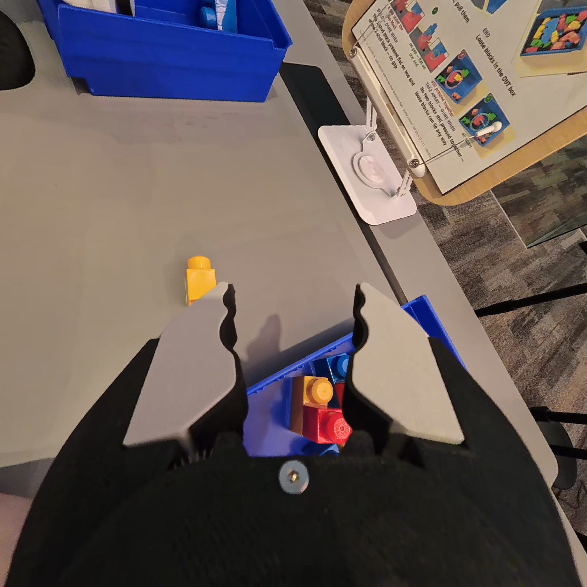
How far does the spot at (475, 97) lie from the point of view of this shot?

0.308 m

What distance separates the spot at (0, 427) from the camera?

0.227 m

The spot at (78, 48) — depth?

0.300 m

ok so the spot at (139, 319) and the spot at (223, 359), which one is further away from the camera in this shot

the spot at (139, 319)

